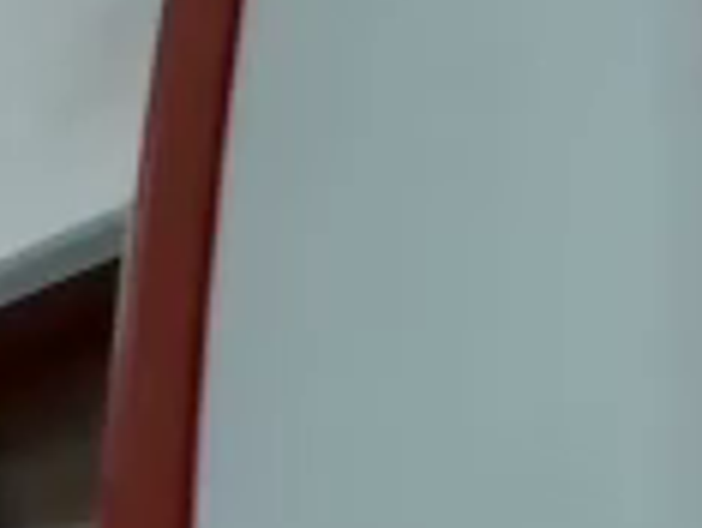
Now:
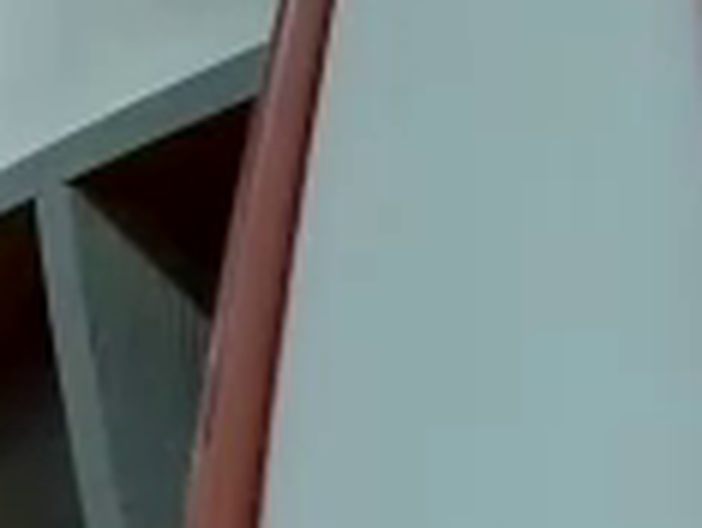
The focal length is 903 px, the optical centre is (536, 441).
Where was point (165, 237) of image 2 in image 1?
hidden
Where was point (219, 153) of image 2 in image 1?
hidden
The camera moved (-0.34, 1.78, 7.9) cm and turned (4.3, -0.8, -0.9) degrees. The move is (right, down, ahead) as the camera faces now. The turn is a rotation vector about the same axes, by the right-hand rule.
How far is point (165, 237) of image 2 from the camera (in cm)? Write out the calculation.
Same point in image 1: hidden, so can't triangulate
Depth ≈ 22.8 cm
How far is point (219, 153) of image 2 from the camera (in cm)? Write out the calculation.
Same point in image 1: hidden, so can't triangulate
Depth ≈ 20.0 cm
